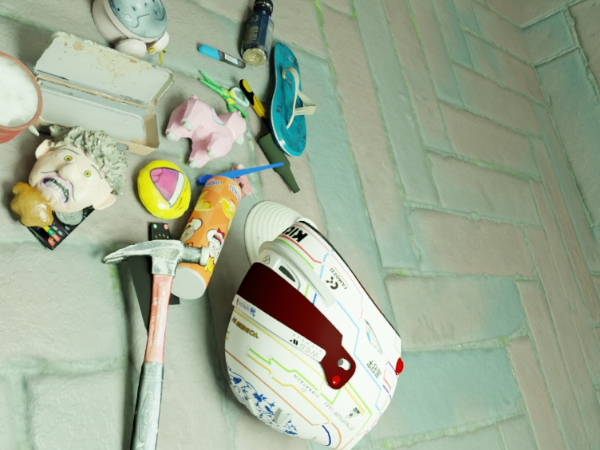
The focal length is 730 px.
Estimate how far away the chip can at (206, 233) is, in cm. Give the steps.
Opposite edges: (225, 176), (181, 299)
True span parallel to the image plane: about 19.7 cm
Apparent span = sqrt((225 - 181)^2 + (299 - 176)^2) = 131 px
Distance from the camera = focal length * true span / apparent span = 730 * 19.7 / 131 = 109.8 cm
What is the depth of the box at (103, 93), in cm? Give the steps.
Opposite edges: (33, 72), (154, 110)
True span parallel to the image plane: about 18.2 cm
Apparent span = sqrt((154 - 33)^2 + (110 - 72)^2) = 127 px
Distance from the camera = focal length * true span / apparent span = 730 * 18.2 / 127 = 104.6 cm
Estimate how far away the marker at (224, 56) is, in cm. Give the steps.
Opposite edges: (197, 46), (245, 66)
True span parallel to the image plane: about 9.7 cm
Apparent span = sqrt((245 - 197)^2 + (66 - 46)^2) = 52 px
Distance from the camera = focal length * true span / apparent span = 730 * 9.7 / 52 = 136.2 cm
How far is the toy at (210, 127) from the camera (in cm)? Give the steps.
Opposite edges: (188, 163), (244, 117)
True span parallel to the image plane: about 12.1 cm
Apparent span = sqrt((244 - 188)^2 + (163 - 117)^2) = 72 px
Distance from the camera = focal length * true span / apparent span = 730 * 12.1 / 72 = 122.7 cm
